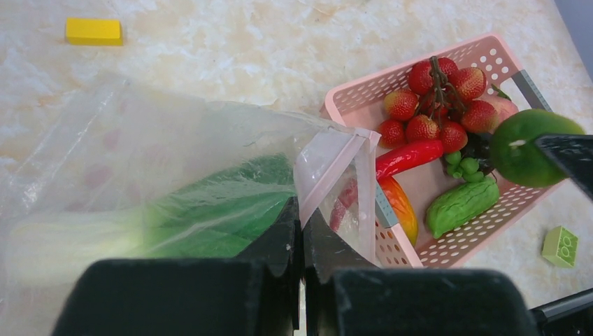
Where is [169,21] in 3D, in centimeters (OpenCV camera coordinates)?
(-16.0, -17.8, 36.4)

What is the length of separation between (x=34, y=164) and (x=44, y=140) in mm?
25

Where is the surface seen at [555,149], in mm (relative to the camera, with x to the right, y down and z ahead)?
(210, -15, 247)

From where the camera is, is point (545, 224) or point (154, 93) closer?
point (154, 93)

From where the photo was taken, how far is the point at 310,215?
4.64 inches

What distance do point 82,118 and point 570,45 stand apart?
32.86 inches

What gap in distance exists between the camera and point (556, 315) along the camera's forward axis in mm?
395

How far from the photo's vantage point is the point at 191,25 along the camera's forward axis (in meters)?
0.371

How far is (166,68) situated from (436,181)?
0.366 meters

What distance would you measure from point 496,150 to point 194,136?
0.312 meters

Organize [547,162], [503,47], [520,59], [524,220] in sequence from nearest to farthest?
[547,162] < [503,47] < [524,220] < [520,59]

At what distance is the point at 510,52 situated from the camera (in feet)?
1.303

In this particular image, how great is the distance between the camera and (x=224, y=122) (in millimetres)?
343

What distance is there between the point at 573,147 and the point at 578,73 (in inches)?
19.28

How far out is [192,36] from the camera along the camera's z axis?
0.367 meters

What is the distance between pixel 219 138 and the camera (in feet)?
1.103

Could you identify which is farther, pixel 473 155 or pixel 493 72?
pixel 493 72

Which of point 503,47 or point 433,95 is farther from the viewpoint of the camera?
point 503,47

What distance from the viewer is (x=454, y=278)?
33 millimetres

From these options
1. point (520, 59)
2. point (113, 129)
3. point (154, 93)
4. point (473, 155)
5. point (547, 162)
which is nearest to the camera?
point (547, 162)

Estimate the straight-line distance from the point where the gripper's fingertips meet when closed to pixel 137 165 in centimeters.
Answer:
23.2

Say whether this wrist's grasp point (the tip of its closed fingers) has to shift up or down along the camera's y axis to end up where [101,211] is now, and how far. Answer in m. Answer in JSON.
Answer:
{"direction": "down", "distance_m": 0.022}

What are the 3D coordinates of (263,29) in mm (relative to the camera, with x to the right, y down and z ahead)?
(-49, -183, 399)

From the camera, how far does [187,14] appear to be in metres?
0.374

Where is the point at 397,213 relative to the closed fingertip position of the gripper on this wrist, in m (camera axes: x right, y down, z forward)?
(0.101, 0.029, 0.168)

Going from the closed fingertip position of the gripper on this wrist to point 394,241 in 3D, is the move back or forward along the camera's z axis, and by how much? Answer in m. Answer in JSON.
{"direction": "forward", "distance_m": 0.130}

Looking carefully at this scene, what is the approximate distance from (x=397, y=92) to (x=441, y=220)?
0.154m
